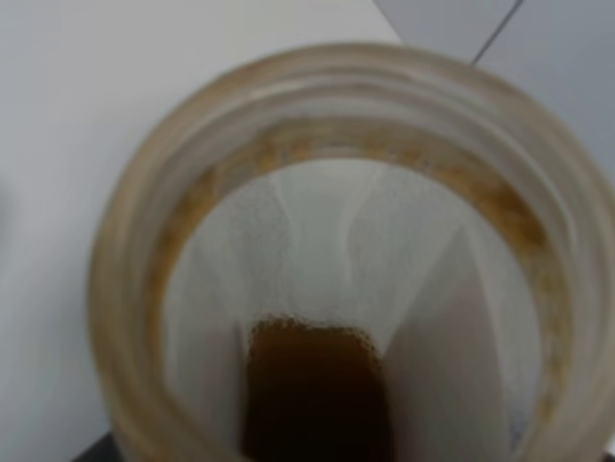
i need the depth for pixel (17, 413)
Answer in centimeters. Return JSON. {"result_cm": 27.0}
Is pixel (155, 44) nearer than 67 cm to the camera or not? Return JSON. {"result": true}
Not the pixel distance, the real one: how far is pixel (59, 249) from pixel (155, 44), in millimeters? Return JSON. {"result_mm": 173}
